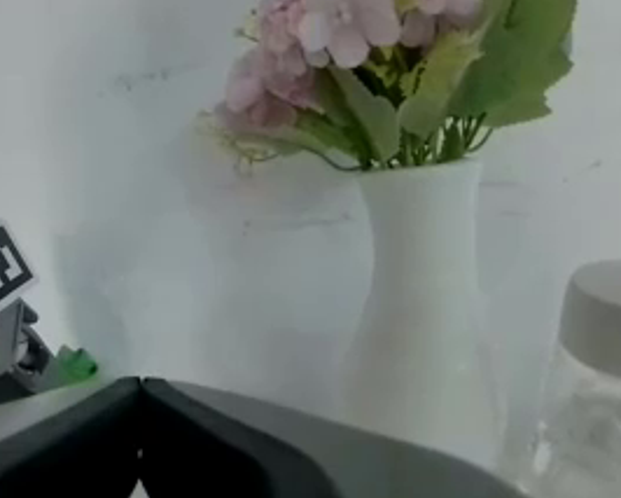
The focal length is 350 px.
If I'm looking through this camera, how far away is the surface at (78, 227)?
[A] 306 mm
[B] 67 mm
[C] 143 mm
A
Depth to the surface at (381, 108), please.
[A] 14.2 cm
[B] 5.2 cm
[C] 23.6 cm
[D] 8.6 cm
A
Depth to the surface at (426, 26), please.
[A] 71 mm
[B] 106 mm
B
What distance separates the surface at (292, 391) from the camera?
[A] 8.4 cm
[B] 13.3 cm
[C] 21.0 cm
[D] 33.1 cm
D
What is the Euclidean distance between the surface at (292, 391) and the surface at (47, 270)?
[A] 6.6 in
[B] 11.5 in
B
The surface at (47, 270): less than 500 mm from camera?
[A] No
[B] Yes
B
